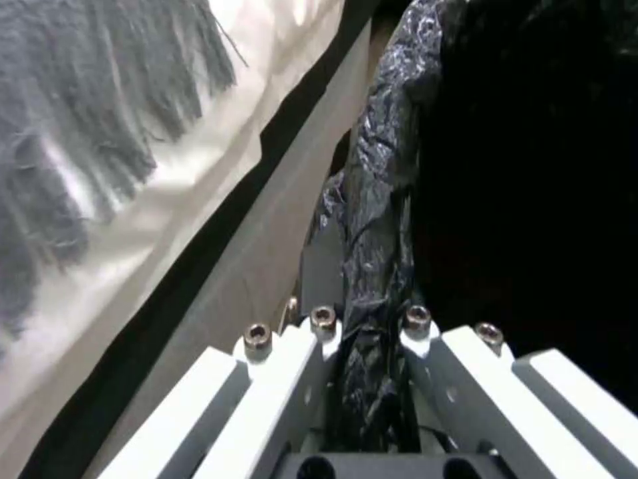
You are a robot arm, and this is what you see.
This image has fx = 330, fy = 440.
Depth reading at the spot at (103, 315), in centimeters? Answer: 26 cm.
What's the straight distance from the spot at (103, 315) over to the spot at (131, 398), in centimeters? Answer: 11 cm.
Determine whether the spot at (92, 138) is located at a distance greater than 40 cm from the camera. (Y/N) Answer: N.
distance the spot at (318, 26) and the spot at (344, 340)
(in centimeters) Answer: 47 cm.
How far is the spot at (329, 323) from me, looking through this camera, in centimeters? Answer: 9 cm.
